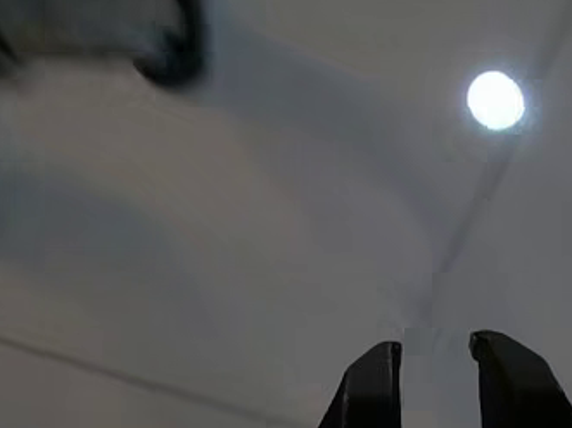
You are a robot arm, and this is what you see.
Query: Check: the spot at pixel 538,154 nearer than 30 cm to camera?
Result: No
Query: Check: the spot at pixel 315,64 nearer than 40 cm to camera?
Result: No
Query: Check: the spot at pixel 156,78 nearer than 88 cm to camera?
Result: Yes
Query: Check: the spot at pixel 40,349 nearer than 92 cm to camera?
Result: Yes
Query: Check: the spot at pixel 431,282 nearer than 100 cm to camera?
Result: Yes
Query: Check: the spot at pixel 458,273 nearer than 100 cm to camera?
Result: Yes
